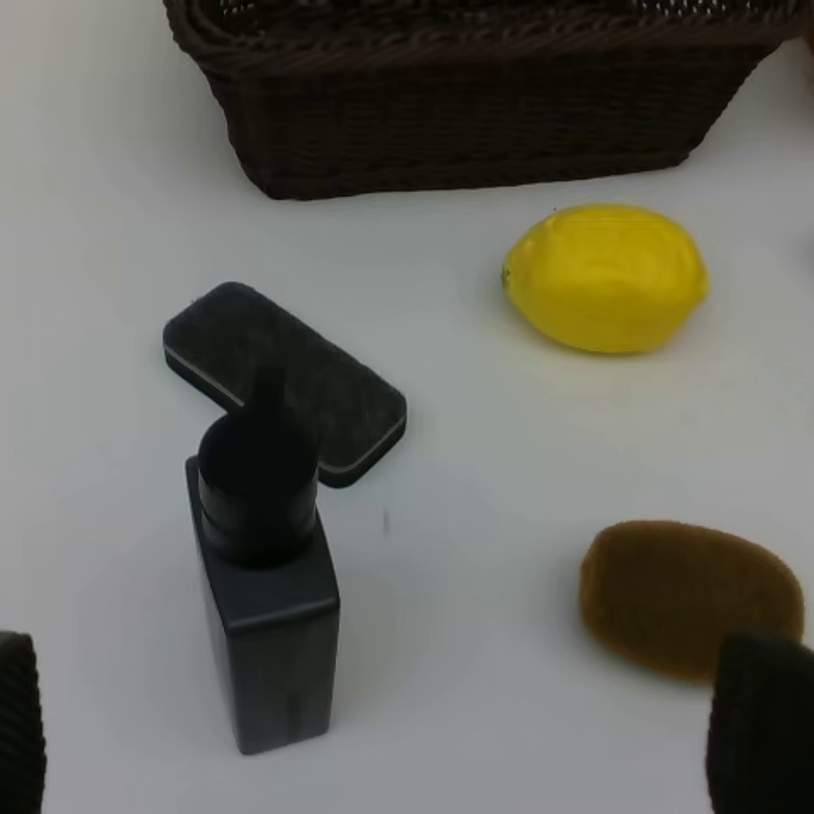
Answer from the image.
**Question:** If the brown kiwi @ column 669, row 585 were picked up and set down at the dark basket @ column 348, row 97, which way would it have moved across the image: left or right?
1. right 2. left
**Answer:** 2.

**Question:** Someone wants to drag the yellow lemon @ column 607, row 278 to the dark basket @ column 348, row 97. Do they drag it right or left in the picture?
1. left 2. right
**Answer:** 1.

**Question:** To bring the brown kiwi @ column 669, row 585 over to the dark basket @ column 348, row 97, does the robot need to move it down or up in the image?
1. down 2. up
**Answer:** 2.

